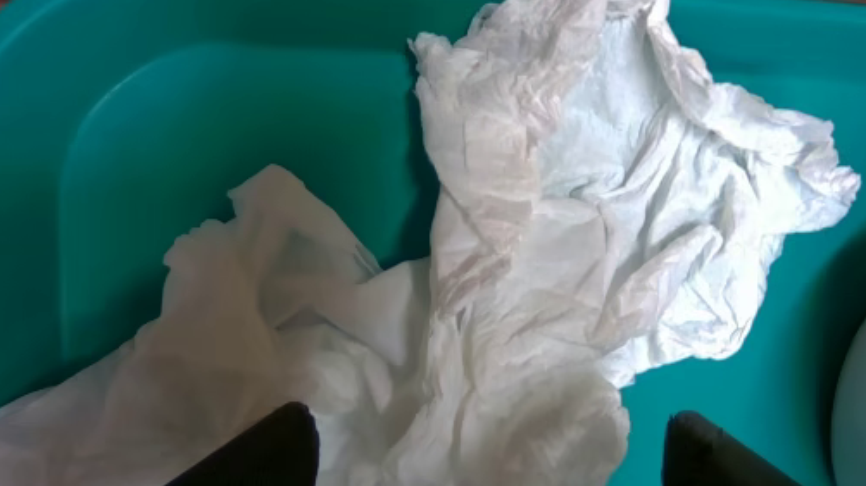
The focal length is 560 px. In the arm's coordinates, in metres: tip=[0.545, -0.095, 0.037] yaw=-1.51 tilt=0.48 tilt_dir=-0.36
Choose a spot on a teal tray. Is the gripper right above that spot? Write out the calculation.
Teal tray: pixel (190, 62)
Spot straight below the gripper: (480, 421)
Gap right in the picture ≈ -0.058 m
Gap up in the picture ≈ 0.070 m
Picture right, in the arm's axes = (cos(yaw), sin(yaw)) = (cos(-1.51), sin(-1.51)) = (0.061, -0.998)
Picture up, in the arm's axes = (-sin(yaw), cos(yaw)) = (0.998, 0.061)
Move = gap right × picture right + gap up × picture up = -0.058 × (0.061, -0.998) + 0.070 × (0.998, 0.061) = (0.066, 0.062) m
New position = tip + move = (0.545, -0.095) + (0.066, 0.062) = (0.611, -0.033) m
Distance to move = √(0.066² + 0.062²) = 0.091 m
Lined up (within 0.02 m)? 0.091 ≥ 0.02, so no
